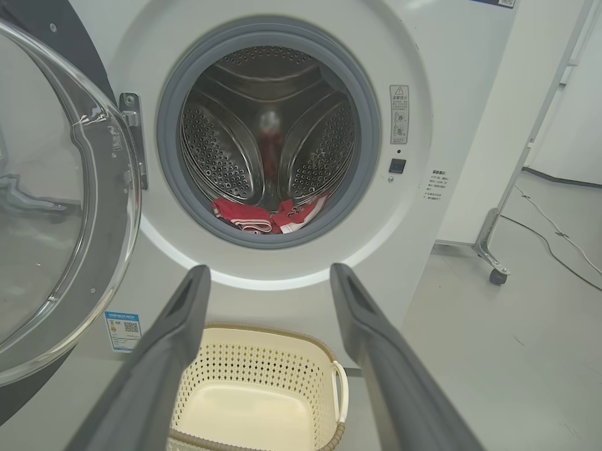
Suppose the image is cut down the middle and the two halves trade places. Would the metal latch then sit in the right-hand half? yes
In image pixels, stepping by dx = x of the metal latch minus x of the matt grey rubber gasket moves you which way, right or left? left
